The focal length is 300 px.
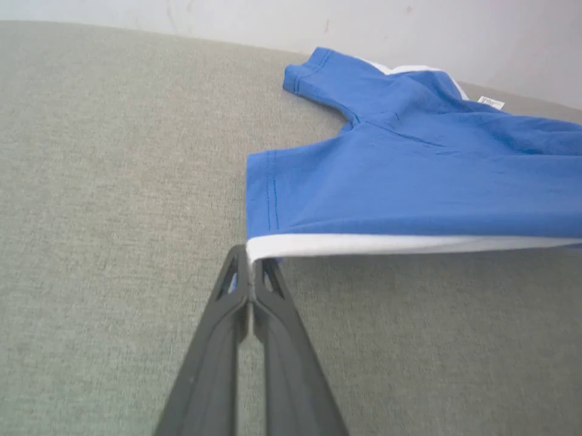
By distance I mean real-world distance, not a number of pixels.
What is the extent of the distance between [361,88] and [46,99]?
0.304 m

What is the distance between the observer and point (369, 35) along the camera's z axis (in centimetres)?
54.5

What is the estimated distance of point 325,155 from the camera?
0.759 ft

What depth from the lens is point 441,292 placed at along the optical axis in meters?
0.210

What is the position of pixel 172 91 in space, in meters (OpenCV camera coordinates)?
(-0.113, -0.122, 0.278)

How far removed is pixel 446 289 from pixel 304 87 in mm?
226

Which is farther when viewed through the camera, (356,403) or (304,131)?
(304,131)

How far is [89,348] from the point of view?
0.143 metres

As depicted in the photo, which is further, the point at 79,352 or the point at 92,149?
the point at 92,149

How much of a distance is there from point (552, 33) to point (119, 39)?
2.321ft

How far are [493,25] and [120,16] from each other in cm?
64.9

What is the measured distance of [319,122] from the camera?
28.7cm

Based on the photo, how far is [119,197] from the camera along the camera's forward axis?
0.639 feet

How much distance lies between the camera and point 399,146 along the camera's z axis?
258 millimetres

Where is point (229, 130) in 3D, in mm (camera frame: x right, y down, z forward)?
(-53, -75, 255)

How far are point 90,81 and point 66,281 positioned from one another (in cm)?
21.0

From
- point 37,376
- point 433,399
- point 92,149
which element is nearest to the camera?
point 37,376

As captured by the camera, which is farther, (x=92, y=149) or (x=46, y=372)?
(x=92, y=149)

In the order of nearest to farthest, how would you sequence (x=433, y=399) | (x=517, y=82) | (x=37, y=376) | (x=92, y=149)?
1. (x=37, y=376)
2. (x=433, y=399)
3. (x=92, y=149)
4. (x=517, y=82)

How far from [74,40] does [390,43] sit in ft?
1.643

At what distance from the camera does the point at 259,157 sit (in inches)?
8.70

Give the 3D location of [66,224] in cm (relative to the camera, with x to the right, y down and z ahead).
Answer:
(-14.4, 0.4, 17.7)
